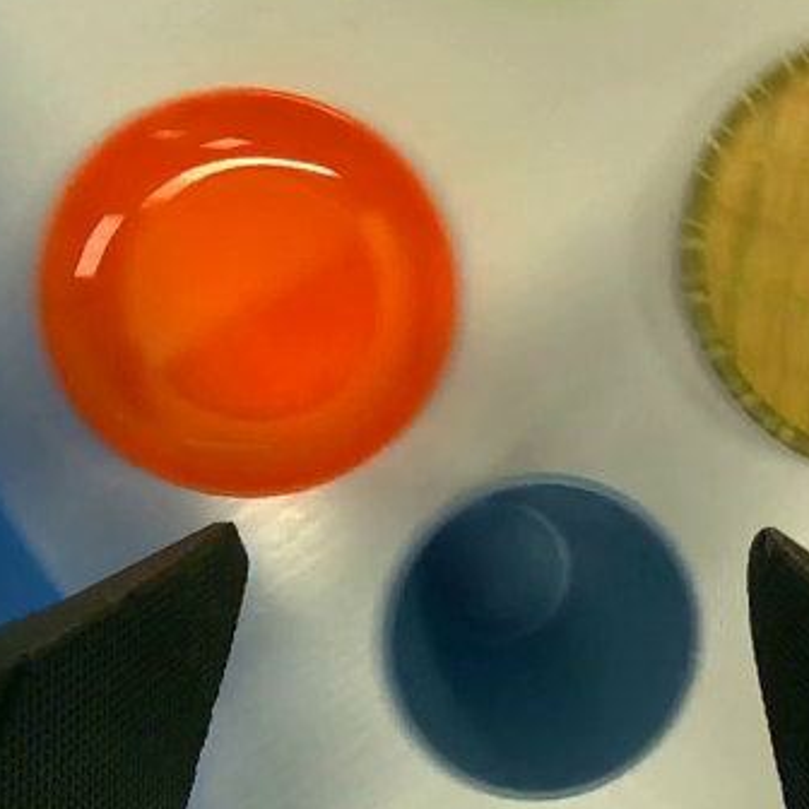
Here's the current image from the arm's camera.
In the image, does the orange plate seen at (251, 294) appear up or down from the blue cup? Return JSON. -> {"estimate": "up"}
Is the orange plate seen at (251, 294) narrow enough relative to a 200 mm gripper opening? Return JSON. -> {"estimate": true}
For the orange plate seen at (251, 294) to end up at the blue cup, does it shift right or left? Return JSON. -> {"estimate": "right"}
